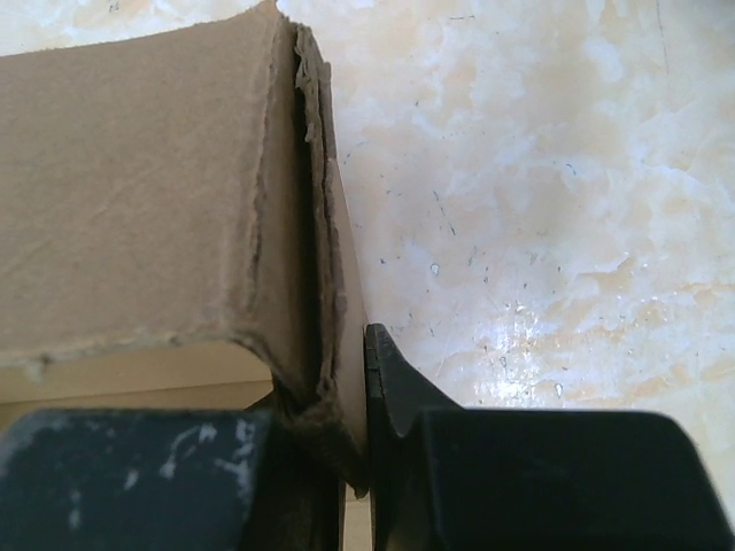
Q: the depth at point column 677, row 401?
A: 0.213 meters
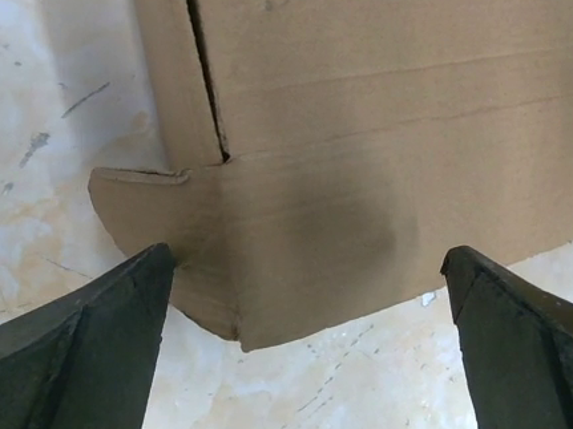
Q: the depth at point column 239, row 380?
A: 0.212 meters
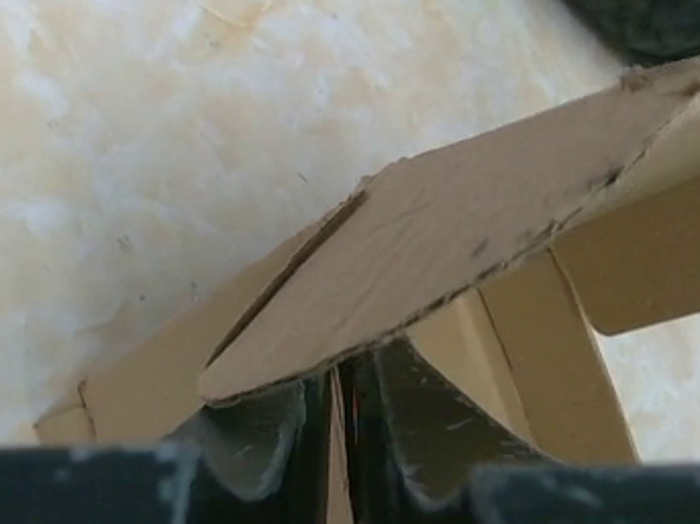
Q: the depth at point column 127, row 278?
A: 0.350 meters
